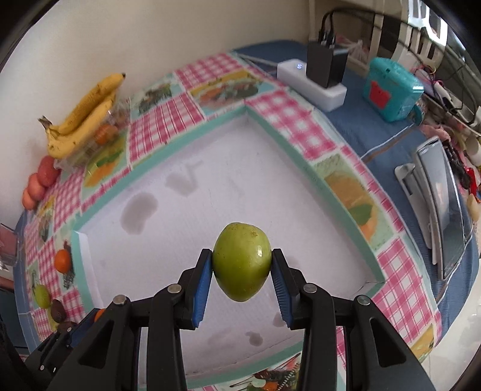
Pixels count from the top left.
If the image is covered over from the top downward, is the power strip hidden before the green fruit at (241, 255)?
yes
If the robot must leave behind whichever item appears nearer the bottom of the photo, which of the power strip or the green fruit at (241, 255) does it take?
the power strip
